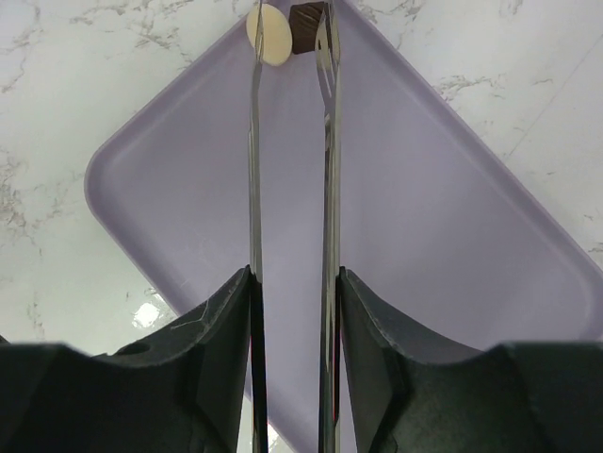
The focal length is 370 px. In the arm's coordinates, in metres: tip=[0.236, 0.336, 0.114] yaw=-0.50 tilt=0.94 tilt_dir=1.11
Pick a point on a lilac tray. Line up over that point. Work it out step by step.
Lilac tray: at (445, 233)
Spot straight below the gripper: (304, 268)
Offset right in the picture: about 0.093 m
Offset up in the picture: about 0.022 m
Picture right, in the arm's axes = (cos(yaw), sin(yaw)) = (cos(-0.50), sin(-0.50)) = (0.878, -0.479)
Picture up, in the arm's axes = (-sin(yaw), cos(yaw)) = (0.479, 0.878)
Move = offset right * picture right + offset up * picture up = 0.093 * (0.878, -0.479) + 0.022 * (0.479, 0.878) = (0.092, -0.025) m
New position = tip + move = (0.236, 0.336) + (0.092, -0.025) = (0.328, 0.311) m
Length of the move = sqrt(0.092^2 + (-0.025)^2) = 0.095 m
Lined up to begin with (within 0.02 m)? 0.095 >= 0.02, so no
